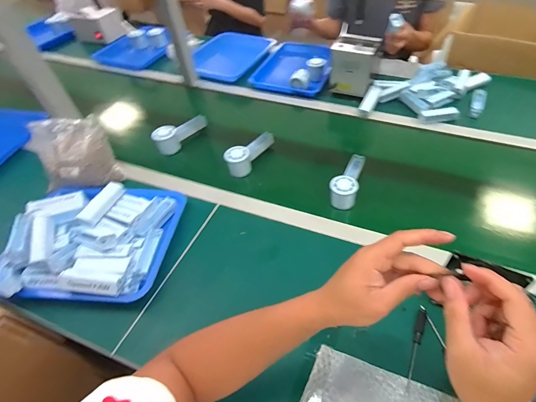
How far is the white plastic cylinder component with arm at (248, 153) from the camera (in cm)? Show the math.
Edges: (224, 160), (274, 138)
True span ≈ 14.4 cm
Apparent span = sqrt((274 - 224)^2 + (160 - 138)^2) = 55 px
Focal length ≈ 320 px
Depth = focal length * true span / apparent span = 320 * 14.4 / 55 = 83.8 cm
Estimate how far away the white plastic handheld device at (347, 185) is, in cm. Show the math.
Edges: (354, 154), (339, 210)
True span ≈ 13.7 cm
Apparent span = sqrt((354 - 339)^2 + (210 - 154)^2) = 58 px
Depth = focal length * true span / apparent span = 320 * 13.7 / 58 = 75.6 cm
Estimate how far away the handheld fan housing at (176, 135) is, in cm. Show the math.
Edges: (155, 146), (207, 120)
True span ≈ 16.0 cm
Apparent span = sqrt((207 - 155)^2 + (146 - 120)^2) = 58 px
Depth = focal length * true span / apparent span = 320 * 16.0 / 58 = 88.3 cm
